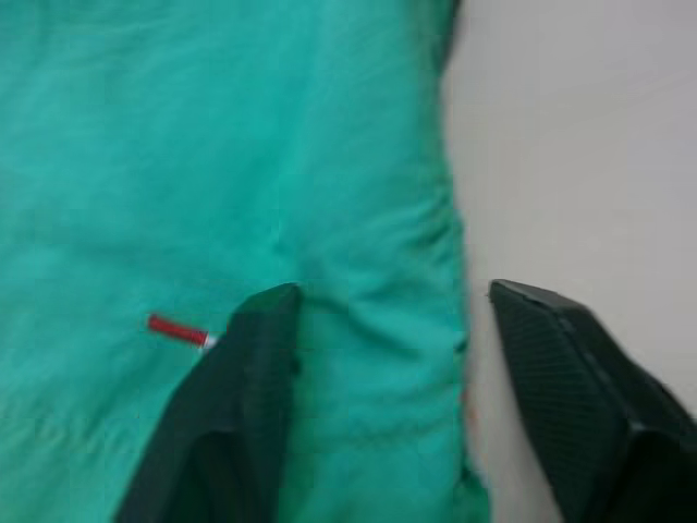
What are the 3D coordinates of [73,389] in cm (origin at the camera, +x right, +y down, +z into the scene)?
(-5.8, 2.7, 8.9)

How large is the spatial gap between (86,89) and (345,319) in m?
0.101

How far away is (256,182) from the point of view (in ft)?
0.354

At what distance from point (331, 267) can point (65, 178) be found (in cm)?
7.5

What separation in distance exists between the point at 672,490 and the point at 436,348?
4.1 cm

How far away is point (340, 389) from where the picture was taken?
8.6 centimetres

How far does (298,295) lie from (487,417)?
0.162ft

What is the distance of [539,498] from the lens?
8.9 cm

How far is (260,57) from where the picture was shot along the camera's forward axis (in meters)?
0.121

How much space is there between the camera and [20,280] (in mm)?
99

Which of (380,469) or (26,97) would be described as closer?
(380,469)

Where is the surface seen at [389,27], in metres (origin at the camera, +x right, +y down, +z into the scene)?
(0.010, -0.056, 0.102)

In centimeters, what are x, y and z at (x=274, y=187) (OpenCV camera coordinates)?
(-1.8, -1.8, 10.6)

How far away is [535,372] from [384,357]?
28 mm

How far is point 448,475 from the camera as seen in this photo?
3.06 inches

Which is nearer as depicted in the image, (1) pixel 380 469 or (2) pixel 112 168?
(1) pixel 380 469

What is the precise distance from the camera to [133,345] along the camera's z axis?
0.093 meters

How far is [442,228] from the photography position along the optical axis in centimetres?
9.4

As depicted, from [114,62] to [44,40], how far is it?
0.027 m

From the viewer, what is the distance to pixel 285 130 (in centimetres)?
11.1
